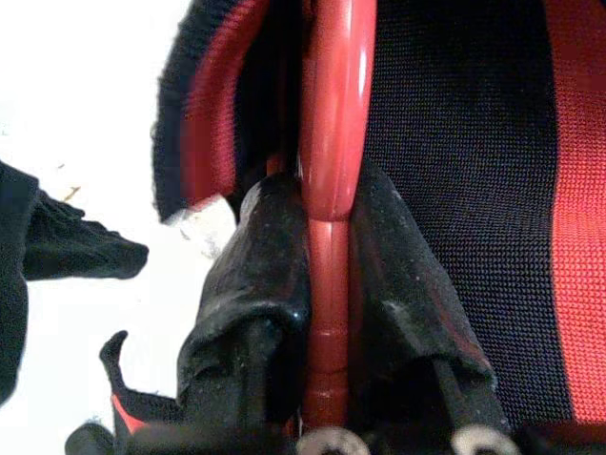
Guess how far the point at <50, 169> is from the lens. In centimeters, please. -> It's about 69.5 centimetres away.
Is the point at <368, 216> nearer than 3 centimetres to the camera or not? -> No
distance from the point at <50, 169> to the point at <163, 292>, in centimeters? -> Roughly 31.8 centimetres.
The point at <311, 268> or the point at <163, 292>, which one's closer? -> Looks like the point at <311, 268>.
Where along the depth axis is the point at <204, 299>, counting from the camera, in centimeters? -> About 5.9 centimetres.
